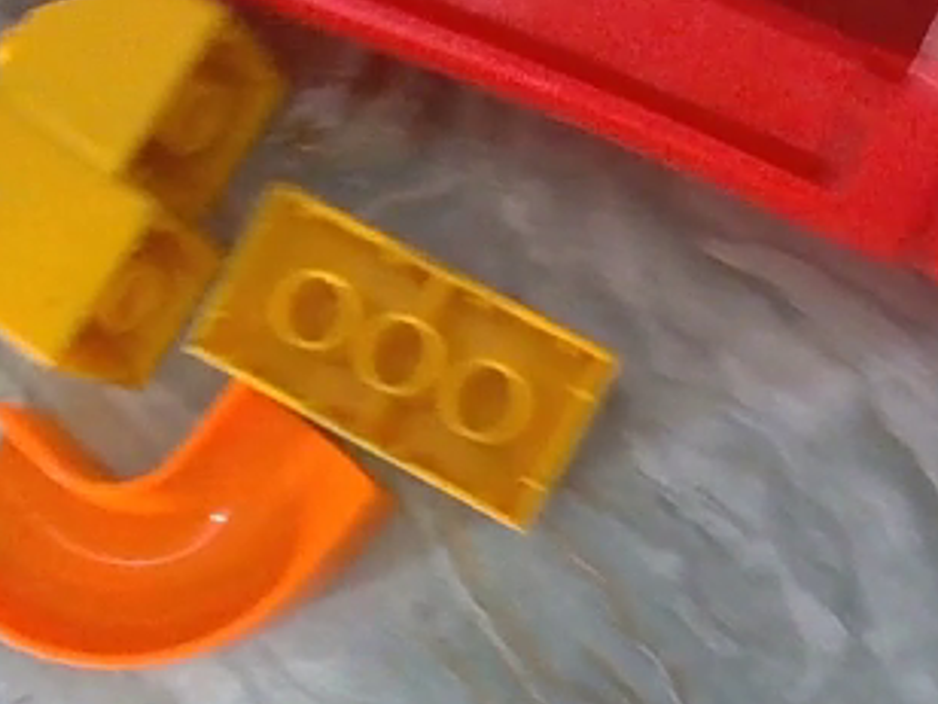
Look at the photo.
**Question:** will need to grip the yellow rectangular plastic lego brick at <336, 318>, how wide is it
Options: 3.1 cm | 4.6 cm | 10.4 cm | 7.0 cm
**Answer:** 3.1 cm

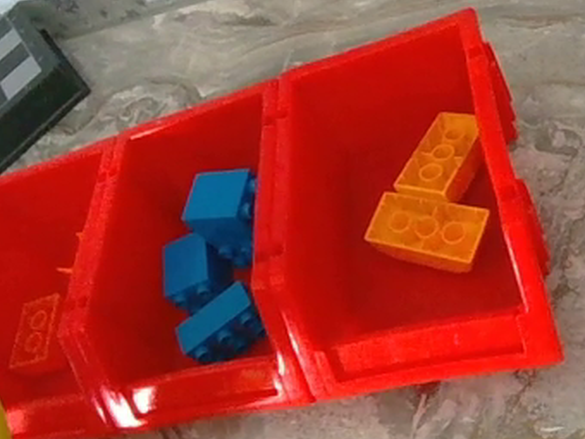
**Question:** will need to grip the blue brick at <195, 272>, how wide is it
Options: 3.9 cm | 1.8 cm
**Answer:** 3.9 cm

